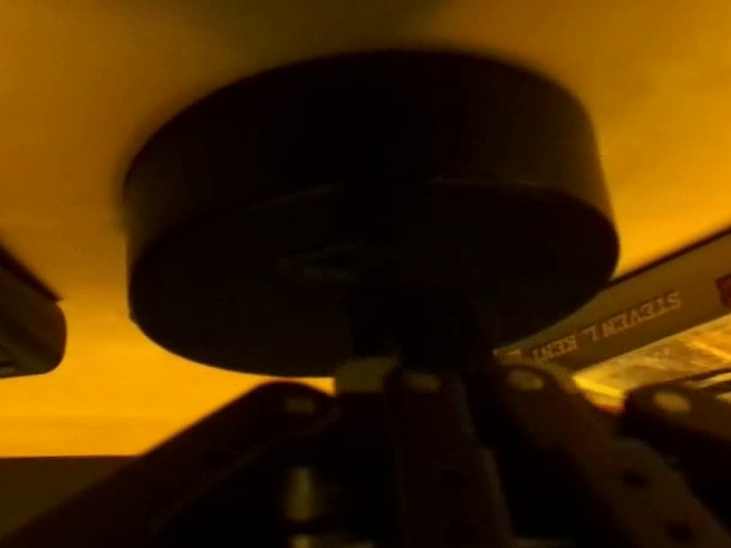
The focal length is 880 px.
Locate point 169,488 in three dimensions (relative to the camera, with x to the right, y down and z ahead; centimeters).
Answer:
(-2.3, 2.5, 10.1)

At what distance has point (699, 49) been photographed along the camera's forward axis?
189 mm

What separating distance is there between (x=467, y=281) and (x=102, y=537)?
129 mm

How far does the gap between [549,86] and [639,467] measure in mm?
107

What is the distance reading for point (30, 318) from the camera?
0.241m

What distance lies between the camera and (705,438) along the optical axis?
0.390 ft

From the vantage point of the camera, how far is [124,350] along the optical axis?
315 mm

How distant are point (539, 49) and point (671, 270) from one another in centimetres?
12.5

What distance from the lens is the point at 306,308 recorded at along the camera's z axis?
0.689 ft

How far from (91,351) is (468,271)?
0.553ft

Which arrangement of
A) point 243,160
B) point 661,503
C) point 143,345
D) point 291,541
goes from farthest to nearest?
point 143,345 > point 243,160 > point 291,541 > point 661,503

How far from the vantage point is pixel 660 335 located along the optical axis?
28.5cm

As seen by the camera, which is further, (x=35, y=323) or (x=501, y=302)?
(x=35, y=323)

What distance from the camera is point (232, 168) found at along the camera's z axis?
173 millimetres

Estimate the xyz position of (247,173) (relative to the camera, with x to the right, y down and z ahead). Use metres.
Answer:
(-0.023, -0.020, 0.172)

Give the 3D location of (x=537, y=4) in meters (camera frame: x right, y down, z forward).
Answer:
(0.032, -0.051, 0.169)

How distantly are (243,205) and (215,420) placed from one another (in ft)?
0.211

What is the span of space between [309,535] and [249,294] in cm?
8.5

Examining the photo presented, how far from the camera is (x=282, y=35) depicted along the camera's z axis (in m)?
0.167

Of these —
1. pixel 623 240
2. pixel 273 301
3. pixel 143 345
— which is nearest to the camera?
pixel 273 301

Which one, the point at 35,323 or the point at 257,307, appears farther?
the point at 35,323

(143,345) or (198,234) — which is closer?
(198,234)

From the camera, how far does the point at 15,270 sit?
24.6 cm
